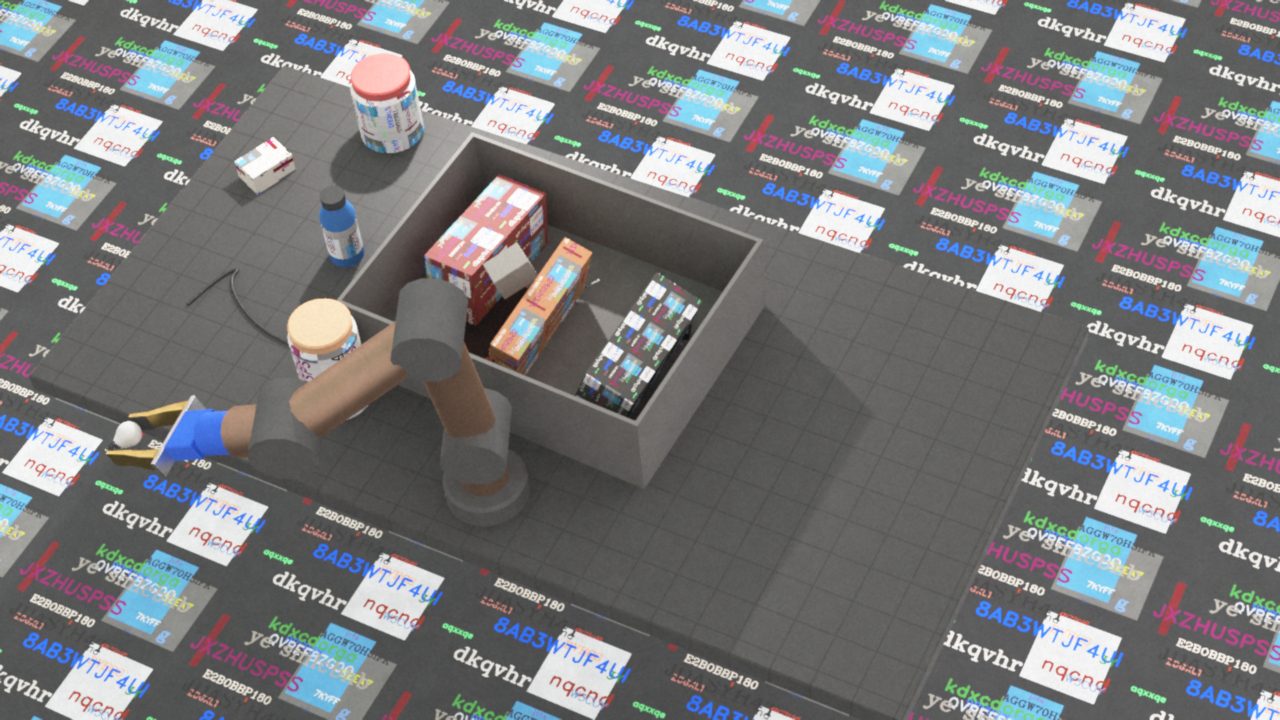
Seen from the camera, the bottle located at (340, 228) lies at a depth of 2.7 meters.
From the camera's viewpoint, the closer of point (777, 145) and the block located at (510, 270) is the block located at (510, 270).
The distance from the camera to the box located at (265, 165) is 2.8 meters.
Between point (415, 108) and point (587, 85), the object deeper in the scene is point (587, 85).
